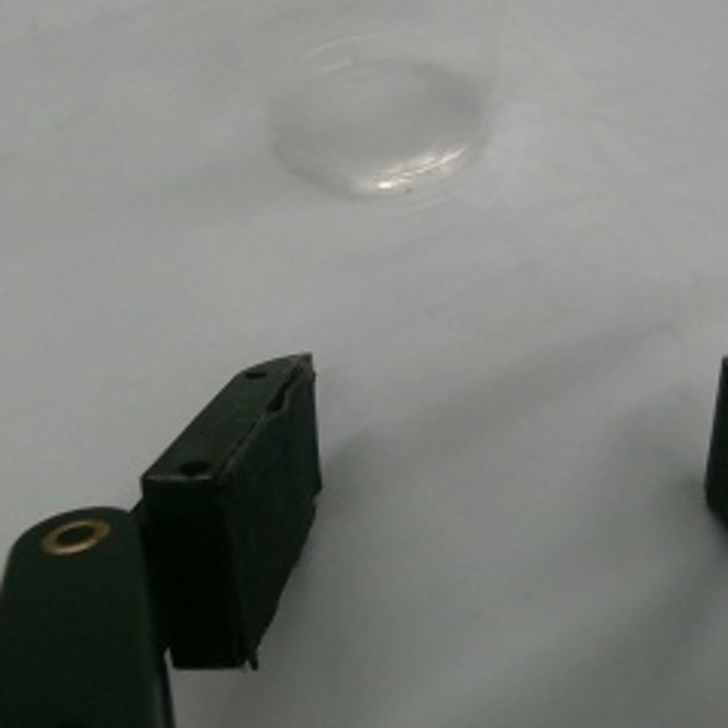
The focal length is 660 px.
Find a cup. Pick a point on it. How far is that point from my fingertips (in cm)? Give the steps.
Where the fingertips would meet: pixel (508, 408), depth ≈ 11.4 cm
Cup: pixel (374, 68), depth ≈ 16.4 cm
Ahead = object depth − fingertip depth = 16.4 − 11.4 = 5.0 cm
Right of the fingertips ≈ -2.9 cm
Down from the fingertips ≈ -8.1 cm
Straight-line distance = √(ahead² + right² + down²) = √(5.0² + (-2.9)² + (-8.1)²) = 10.0 cm
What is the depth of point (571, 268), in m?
0.13
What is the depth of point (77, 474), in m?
0.11
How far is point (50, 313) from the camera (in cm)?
12.6
